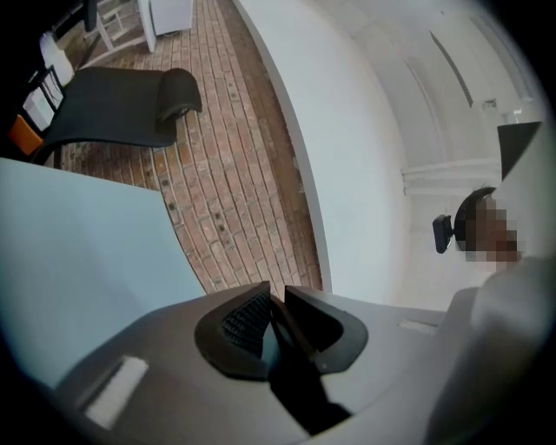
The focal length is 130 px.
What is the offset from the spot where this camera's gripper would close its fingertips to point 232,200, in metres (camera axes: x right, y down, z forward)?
(-0.220, -0.150, 0.481)

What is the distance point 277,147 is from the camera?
0.649m

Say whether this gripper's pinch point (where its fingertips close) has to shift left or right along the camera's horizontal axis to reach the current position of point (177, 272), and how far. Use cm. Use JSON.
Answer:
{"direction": "left", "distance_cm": 38.7}

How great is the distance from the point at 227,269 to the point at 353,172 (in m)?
0.892

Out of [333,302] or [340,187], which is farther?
[340,187]

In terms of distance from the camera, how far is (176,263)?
0.427 meters

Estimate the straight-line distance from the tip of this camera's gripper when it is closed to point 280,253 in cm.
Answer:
62.9

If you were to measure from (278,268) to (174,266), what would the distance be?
1.720ft

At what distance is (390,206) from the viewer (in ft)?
3.155

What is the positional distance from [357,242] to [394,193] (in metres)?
0.753

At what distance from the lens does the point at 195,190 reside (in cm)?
51.7

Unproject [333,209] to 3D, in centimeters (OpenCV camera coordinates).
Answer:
(29.1, -6.2, 65.5)

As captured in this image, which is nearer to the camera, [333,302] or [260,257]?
[333,302]

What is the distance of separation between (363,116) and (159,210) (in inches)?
54.56

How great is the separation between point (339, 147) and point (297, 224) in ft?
1.650

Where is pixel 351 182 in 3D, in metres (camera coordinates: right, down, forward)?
(0.434, -0.229, 0.696)

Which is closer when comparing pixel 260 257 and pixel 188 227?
pixel 188 227

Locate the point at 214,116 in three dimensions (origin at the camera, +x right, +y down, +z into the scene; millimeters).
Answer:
(-309, -512, 500)

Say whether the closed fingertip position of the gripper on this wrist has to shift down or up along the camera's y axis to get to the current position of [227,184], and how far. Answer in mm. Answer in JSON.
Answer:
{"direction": "up", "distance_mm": 221}

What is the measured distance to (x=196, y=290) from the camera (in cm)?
49.9

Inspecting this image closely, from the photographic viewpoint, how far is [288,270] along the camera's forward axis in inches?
30.04

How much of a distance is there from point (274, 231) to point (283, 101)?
2.316 feet

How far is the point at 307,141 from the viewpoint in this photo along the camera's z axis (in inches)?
21.99

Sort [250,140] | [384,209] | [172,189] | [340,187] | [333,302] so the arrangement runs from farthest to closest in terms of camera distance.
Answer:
[384,209] → [340,187] → [250,140] → [172,189] → [333,302]

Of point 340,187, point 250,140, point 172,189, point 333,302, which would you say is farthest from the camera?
point 340,187

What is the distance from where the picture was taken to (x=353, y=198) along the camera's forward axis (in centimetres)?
71.4

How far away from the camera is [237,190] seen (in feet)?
1.954
